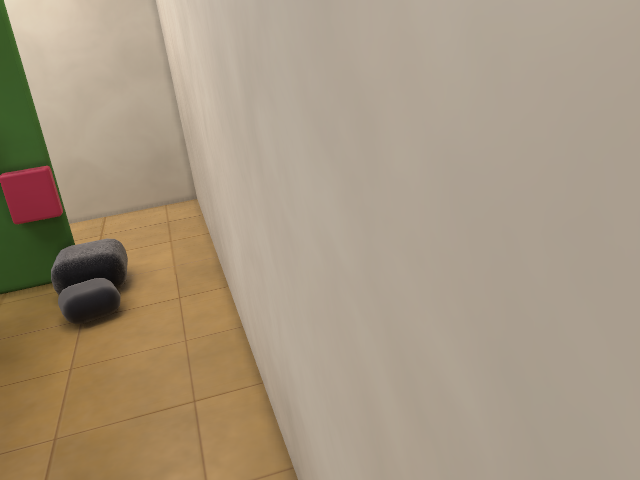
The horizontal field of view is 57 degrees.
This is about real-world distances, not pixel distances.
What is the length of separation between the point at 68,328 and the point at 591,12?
234.1 cm

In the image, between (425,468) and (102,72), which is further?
(102,72)

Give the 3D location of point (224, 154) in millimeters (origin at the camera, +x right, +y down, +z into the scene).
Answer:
(-223, -200, 1365)

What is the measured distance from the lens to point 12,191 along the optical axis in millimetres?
2468

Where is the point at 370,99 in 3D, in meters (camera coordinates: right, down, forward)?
(0.032, -0.088, 0.365)

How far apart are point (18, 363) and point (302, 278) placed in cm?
168.9

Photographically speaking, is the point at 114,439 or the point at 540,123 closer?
the point at 540,123

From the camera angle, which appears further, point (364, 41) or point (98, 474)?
point (98, 474)

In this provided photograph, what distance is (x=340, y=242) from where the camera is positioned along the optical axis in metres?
0.51

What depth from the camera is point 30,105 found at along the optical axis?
8.042 ft

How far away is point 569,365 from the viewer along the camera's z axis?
22.1 centimetres

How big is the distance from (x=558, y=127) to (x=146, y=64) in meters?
3.62

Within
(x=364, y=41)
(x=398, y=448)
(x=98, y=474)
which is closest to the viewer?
(x=364, y=41)

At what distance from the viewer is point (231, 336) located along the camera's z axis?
2005 millimetres

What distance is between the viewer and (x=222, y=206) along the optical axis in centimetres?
178.3

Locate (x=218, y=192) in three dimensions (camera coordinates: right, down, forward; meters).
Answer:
(-0.316, -0.148, 1.820)

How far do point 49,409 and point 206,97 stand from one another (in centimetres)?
102.9

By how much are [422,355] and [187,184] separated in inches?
139.67

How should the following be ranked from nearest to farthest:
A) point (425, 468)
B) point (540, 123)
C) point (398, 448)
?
point (540, 123), point (425, 468), point (398, 448)

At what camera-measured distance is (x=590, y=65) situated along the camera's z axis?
0.18m

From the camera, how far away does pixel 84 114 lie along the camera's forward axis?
3480 mm

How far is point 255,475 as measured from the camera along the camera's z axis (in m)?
1.36

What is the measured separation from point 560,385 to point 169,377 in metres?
1.72
